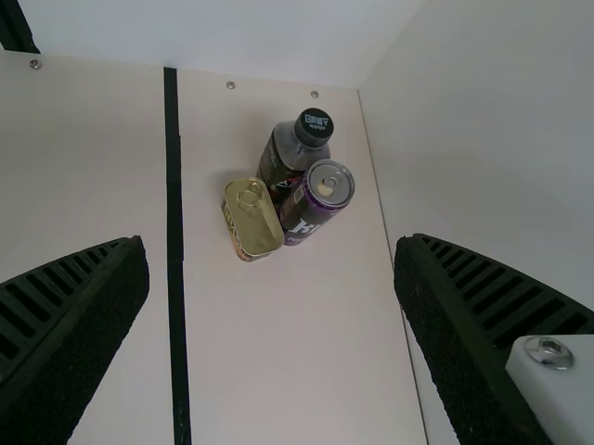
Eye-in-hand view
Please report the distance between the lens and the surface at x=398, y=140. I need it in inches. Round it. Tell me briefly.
Depth: 21 in.
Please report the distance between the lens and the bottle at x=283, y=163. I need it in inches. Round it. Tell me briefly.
Depth: 16 in.
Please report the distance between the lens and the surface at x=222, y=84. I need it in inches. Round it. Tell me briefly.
Depth: 22 in.
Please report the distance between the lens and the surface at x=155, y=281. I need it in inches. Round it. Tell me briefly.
Depth: 17 in.
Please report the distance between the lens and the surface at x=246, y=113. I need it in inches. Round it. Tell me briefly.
Depth: 22 in.
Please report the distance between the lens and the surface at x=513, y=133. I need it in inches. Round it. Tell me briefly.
Depth: 14 in.
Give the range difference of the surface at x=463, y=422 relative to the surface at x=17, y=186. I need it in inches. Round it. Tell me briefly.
-14 in.
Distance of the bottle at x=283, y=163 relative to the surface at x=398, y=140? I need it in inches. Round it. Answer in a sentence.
It comes to 9 in.
